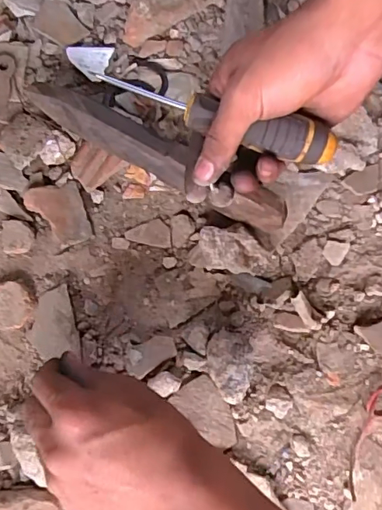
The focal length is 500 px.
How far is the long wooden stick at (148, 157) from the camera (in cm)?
42.8
